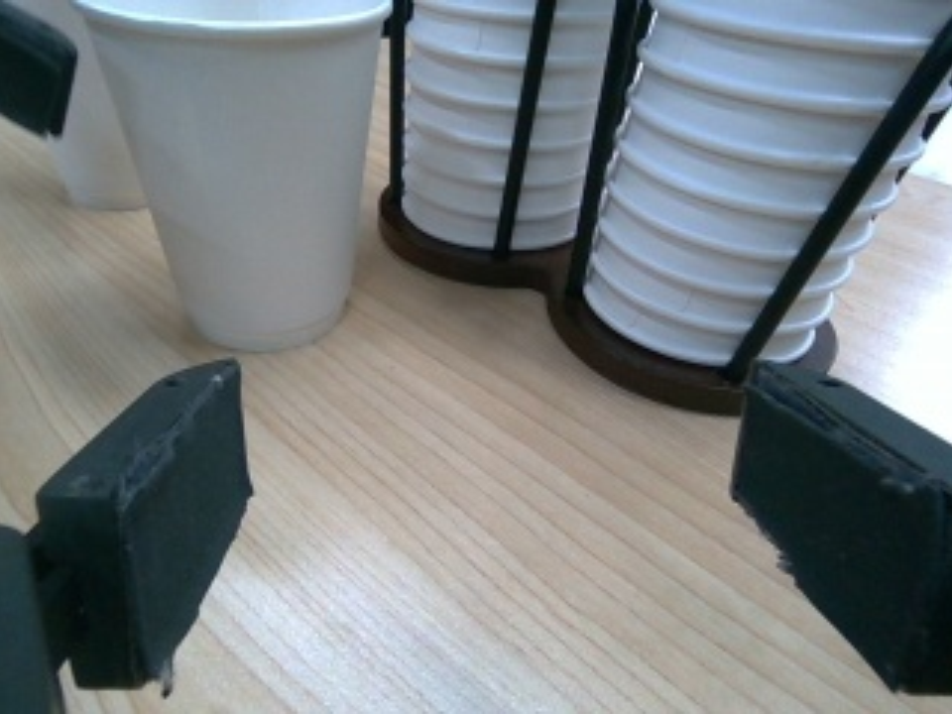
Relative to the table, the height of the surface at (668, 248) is 50 mm.
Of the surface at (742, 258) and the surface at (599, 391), the surface at (742, 258) is higher.
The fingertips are 72 mm off the table.
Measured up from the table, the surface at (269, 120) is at 85 mm.
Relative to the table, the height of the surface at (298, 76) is 97 mm.
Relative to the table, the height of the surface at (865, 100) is 103 mm.
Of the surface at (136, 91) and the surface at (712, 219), the surface at (712, 219) is lower.
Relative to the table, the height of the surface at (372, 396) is 0 mm.
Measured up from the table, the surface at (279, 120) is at 85 mm.
